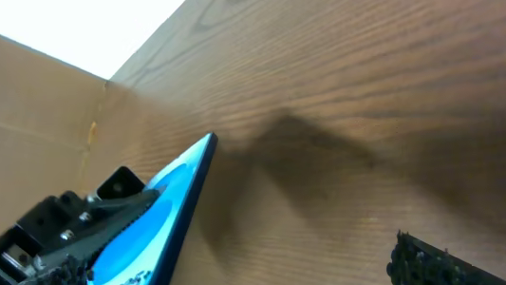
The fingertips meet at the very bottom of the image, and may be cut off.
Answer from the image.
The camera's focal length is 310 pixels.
The side offset from the fingertips to the phone located at (153, 231) works out to 34 mm to the left.
The fingertips would draw even with the phone located at (153, 231) after a forward move of 45 mm.
